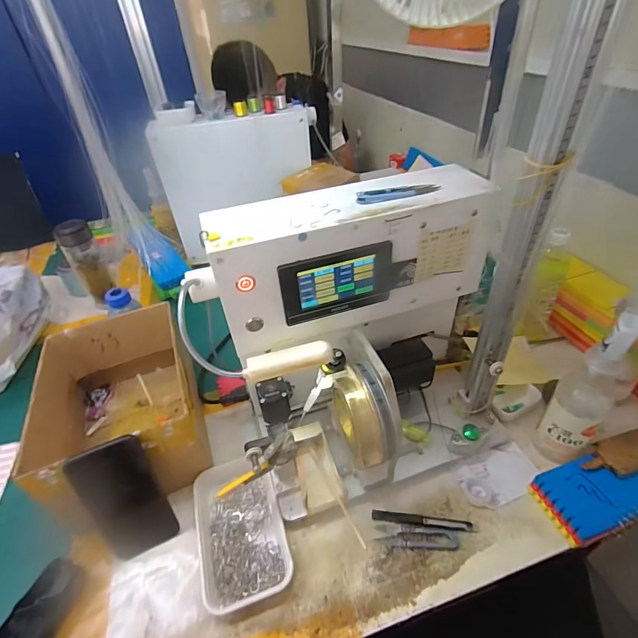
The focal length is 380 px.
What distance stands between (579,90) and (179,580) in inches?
24.88

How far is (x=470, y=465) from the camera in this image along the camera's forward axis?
20.60 inches

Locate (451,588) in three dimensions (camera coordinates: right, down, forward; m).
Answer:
(0.148, 0.301, 0.421)

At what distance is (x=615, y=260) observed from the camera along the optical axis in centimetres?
59.3

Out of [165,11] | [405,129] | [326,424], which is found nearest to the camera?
[326,424]

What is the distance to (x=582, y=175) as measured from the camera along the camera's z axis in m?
0.606

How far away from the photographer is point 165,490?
1.584 feet

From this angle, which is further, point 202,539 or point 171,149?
point 171,149

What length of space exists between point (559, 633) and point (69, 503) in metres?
0.627

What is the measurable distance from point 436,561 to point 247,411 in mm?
339

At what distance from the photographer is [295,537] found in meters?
0.479

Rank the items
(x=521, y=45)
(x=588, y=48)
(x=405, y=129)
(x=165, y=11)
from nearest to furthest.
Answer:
(x=588, y=48) < (x=521, y=45) < (x=405, y=129) < (x=165, y=11)

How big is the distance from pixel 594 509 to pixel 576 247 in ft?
1.407

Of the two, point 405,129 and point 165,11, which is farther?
point 165,11

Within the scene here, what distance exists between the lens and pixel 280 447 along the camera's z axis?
42.6 cm

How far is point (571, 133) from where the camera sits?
0.319 m

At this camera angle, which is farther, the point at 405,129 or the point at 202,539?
the point at 405,129

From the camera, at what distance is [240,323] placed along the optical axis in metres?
0.435

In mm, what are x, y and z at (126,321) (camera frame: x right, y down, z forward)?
(-333, 5, 651)

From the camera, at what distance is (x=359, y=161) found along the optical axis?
143.9cm

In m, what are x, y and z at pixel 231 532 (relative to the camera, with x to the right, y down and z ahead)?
(-0.112, 0.271, 0.479)

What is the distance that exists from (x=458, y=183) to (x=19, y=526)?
73.6 cm

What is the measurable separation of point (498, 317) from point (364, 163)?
3.776 feet
